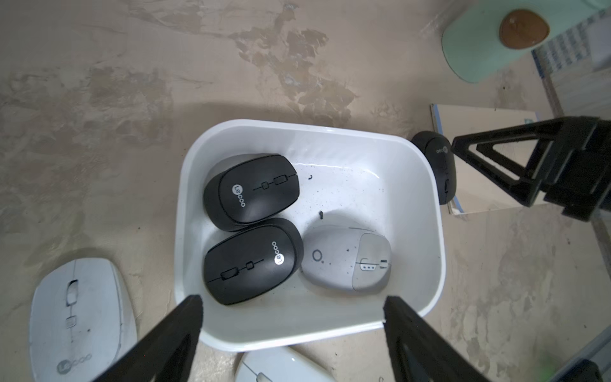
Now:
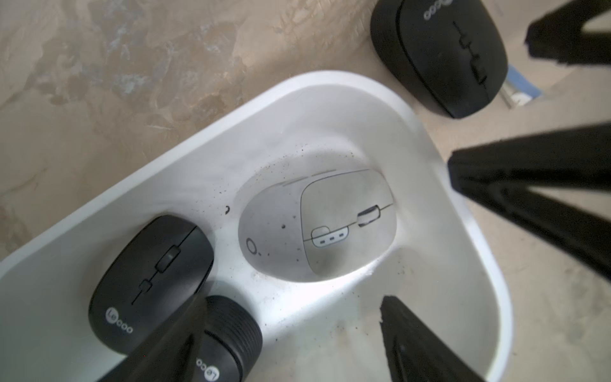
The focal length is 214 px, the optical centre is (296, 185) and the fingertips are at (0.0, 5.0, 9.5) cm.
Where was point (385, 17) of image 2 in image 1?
[419, 141]
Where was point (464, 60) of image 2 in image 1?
[443, 178]
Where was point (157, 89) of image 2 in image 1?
[302, 93]
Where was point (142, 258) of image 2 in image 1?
[266, 169]
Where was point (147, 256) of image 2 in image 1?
[269, 170]
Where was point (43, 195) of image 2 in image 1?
[203, 96]
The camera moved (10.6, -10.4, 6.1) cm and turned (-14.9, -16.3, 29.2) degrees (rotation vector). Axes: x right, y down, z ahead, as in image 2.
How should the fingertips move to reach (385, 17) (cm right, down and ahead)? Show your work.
Same point in image 1: (419, 141)
Lens distortion: small
With the camera's turn undone = (419, 141) rotated by (14.9, 16.3, -29.2) degrees = (471, -40)
Disparity in x = 471 − 385 = 86 px
Pixels from centre = 471 − 296 = 175 px
Depth = (focal length × move right − pixels from centre × move ahead) / disparity = (214 × 10.6 − 175 × 6.1) / 86 = (2268.4 − 1067.5) / 86 = 1200.9 / 86 = 14.0 cm
Right of the camera ≈ 5.9 cm
Down from the camera ≈ -10.3 cm
From the fingertips = (right, down, depth) − fingertips = (5.9, -10.3, 14.0) − (0.0, 5.0, 9.5) = (5.9, -15.3, 4.5) cm
Between the fingers? no
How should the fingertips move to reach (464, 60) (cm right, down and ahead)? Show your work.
Same point in image 1: (443, 178)
Lens distortion: small, but non-square pixels can throw off triangulation
Depth ≈ 12.3 cm
Right of the camera ≈ 9.7 cm
Down from the camera ≈ -6.7 cm
From the fingertips = (right, down, depth) − fingertips = (9.7, -6.7, 12.3) − (0.0, 5.0, 9.5) = (9.7, -11.7, 2.8) cm
Between the fingers? no
